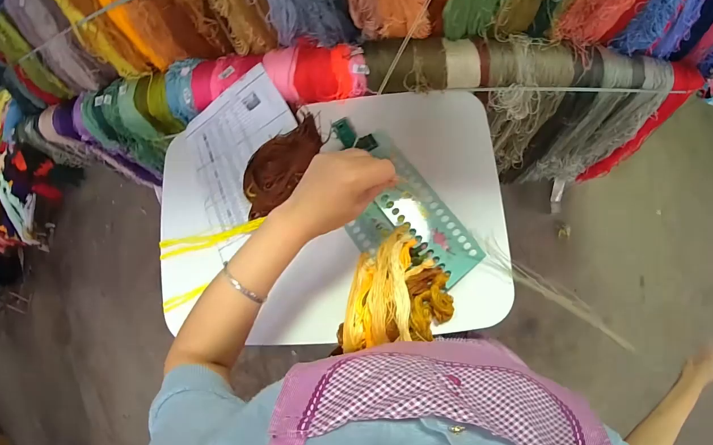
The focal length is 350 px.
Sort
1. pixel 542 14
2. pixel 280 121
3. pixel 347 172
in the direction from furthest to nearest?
pixel 280 121
pixel 542 14
pixel 347 172

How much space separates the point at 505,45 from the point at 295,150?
1.206 ft

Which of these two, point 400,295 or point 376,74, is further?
point 376,74

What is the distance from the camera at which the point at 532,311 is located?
140.6 cm

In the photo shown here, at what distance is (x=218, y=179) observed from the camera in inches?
22.50

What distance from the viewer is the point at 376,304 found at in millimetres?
460

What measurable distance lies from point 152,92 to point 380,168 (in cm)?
51.1

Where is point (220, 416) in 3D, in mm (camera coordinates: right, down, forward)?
(-110, 145, 221)

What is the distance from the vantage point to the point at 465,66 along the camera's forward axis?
479 millimetres

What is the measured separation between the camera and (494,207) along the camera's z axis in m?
0.493

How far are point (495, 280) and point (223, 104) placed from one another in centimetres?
53.9

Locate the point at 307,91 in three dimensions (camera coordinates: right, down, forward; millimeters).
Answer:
(-85, -213, 541)

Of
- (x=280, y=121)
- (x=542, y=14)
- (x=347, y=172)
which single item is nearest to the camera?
(x=347, y=172)

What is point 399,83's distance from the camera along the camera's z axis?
1.694 feet

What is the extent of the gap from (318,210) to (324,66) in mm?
275

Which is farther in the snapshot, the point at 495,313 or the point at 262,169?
the point at 262,169

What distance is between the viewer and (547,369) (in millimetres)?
1198

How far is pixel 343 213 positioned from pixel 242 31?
36.0 centimetres

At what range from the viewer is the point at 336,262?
1.680 ft

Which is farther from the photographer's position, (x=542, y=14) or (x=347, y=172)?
(x=542, y=14)

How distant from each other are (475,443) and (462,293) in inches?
12.01

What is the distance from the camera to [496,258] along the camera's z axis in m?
0.481

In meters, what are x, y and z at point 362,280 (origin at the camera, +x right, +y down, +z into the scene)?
(0.008, 0.083, 0.495)
